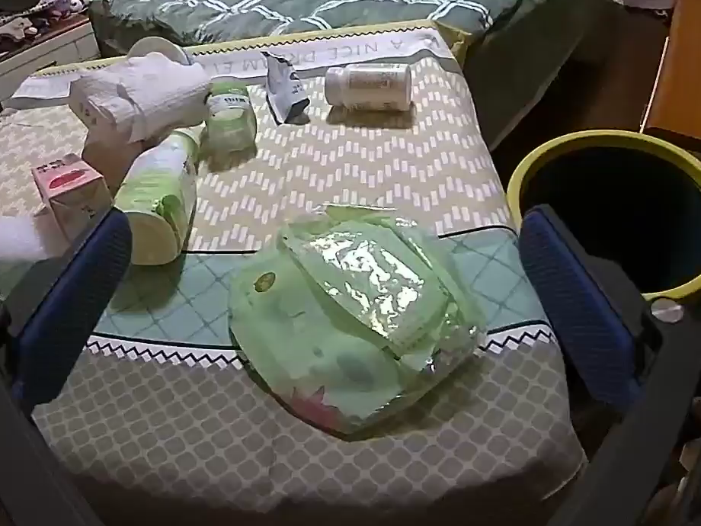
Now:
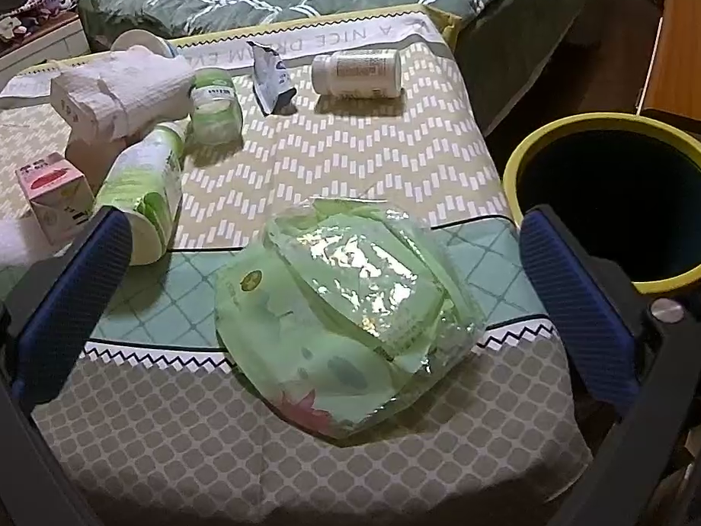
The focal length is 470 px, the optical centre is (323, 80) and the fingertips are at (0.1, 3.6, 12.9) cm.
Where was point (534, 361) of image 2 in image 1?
[533, 365]
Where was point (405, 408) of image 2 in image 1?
[410, 406]
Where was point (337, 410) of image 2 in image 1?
[345, 406]
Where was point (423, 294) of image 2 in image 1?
[429, 297]
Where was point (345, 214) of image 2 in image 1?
[356, 221]
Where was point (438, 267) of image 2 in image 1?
[444, 273]
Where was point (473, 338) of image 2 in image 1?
[475, 341]
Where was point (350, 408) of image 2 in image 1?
[357, 404]
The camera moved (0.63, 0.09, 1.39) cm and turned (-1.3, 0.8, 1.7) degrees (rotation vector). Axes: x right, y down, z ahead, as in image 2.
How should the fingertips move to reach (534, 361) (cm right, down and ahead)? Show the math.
In image 1: (533, 365)
Lens distortion: too large to triangulate
Depth: about 19.5 cm
Right of the camera: about 11.1 cm
Down from the camera: about 14.8 cm
Offset = (right, down, depth) - fingertips = (11.1, 14.8, 19.5) - (0.1, 3.6, 12.9) = (11.0, 11.2, 6.6) cm
Between the fingers? no
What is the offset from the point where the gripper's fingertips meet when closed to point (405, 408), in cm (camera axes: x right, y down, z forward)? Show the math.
In image 1: (410, 406)
Lens distortion: large, but it has little effect on this depth
Corrected for the turn = (410, 406) rotated by (1.3, -0.8, -1.7) degrees = (411, 387)
Disparity in y = 387 - 408 = -21 px
Pixels from centre = 387 - 80 = 307 px
Depth = (focal length * move down - pixels from centre * move ahead) / disparity = (470 * 0.09 - 307 * 1.39) / (-21) = (42.3 - 426.73) / (-21) = -384.43 / (-21) = 18.3 cm
Right of the camera: about 4.0 cm
Down from the camera: about 15.9 cm
Offset = (right, down, depth) - fingertips = (4.0, 15.9, 18.3) - (0.1, 3.6, 12.9) = (3.9, 12.3, 5.4) cm
Between the fingers? no
